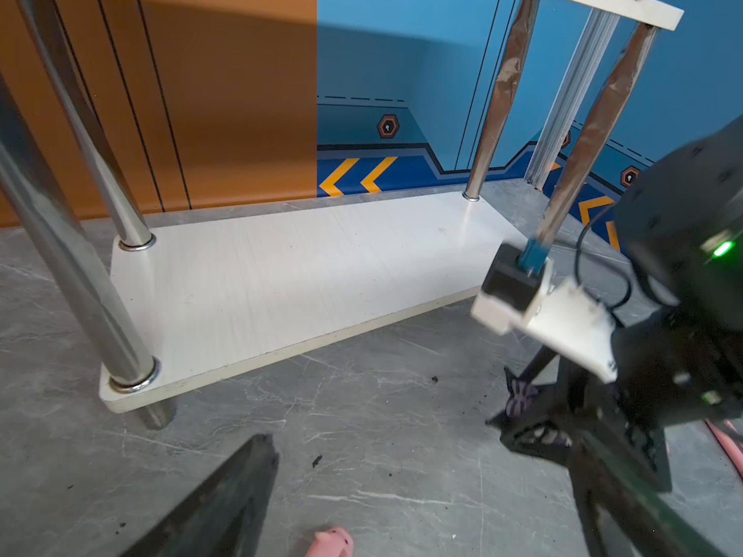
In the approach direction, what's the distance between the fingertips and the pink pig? Roughly 6.7 centimeters
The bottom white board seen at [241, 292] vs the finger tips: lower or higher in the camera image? Higher
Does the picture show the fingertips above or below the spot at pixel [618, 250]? Below
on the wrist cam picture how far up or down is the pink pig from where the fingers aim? 18.7 centimeters down
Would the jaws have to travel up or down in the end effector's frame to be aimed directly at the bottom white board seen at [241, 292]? Down
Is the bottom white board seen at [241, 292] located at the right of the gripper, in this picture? Nope
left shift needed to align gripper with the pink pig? Yep
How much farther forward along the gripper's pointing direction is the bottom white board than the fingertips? Roughly 22.4 centimeters
